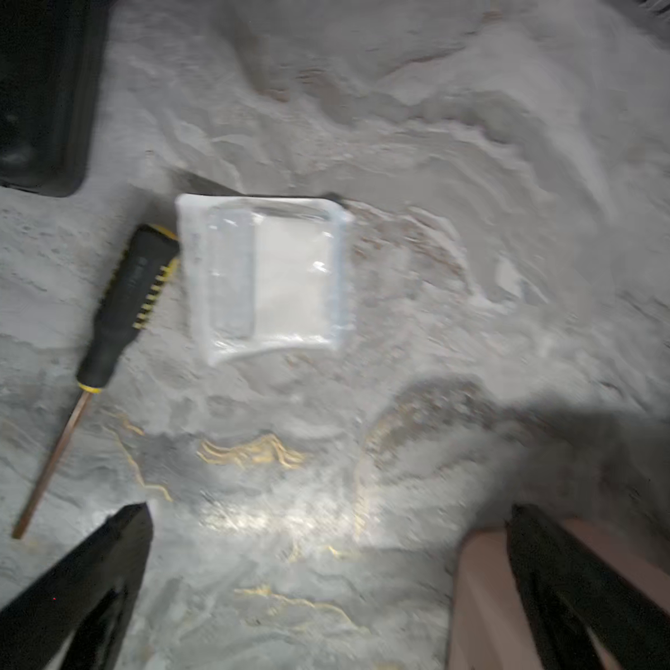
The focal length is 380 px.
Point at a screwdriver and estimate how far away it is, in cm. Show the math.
Pixel: (149, 261)
Opposite edges: (17, 538), (165, 229)
Size in pixels = √((165 - 17)² + (538 - 229)²) = 343 px
Real size ≈ 19.5 cm
Distance from the camera = focal length × real size / size in pixels = 380 × 19.5 / 343 = 21.6 cm
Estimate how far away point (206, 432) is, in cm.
24.5
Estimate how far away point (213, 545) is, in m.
0.256
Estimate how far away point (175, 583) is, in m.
0.252
